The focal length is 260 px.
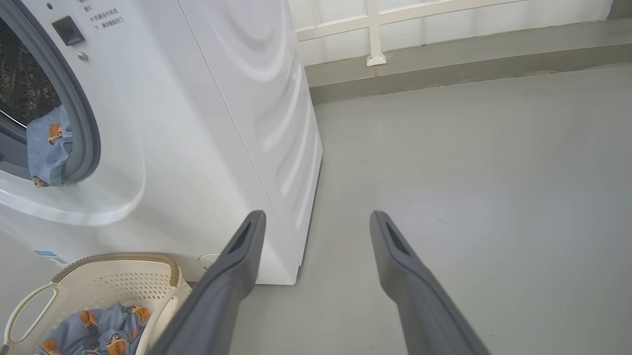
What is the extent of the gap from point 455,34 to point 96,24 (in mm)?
986

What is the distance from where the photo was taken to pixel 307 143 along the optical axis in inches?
21.57

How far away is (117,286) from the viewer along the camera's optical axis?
48.5cm

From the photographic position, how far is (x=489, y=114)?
0.65 metres

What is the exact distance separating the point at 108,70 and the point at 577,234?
634 mm

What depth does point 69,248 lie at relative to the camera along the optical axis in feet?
1.52

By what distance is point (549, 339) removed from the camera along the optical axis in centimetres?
31.4

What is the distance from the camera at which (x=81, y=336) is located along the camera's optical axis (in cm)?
39.1

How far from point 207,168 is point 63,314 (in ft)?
1.40

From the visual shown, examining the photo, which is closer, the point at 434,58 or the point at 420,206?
the point at 420,206

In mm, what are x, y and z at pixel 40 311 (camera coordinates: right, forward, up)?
(-456, 398, -224)

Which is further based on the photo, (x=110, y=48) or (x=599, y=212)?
(x=599, y=212)

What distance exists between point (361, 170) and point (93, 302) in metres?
0.60

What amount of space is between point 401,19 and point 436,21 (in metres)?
0.14

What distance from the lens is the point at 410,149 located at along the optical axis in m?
0.63

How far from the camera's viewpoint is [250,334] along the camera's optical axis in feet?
1.38

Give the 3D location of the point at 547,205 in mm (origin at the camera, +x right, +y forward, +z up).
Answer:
(395, 444, -47)

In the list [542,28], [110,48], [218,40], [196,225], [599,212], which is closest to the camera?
[110,48]

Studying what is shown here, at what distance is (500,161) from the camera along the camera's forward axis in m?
0.54

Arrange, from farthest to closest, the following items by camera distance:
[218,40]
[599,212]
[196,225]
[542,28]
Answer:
[542,28] → [599,212] → [196,225] → [218,40]

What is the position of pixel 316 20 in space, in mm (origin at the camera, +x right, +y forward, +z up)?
(2, 804, 491)

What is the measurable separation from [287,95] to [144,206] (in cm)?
27.1

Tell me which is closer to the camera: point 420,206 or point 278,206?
point 278,206
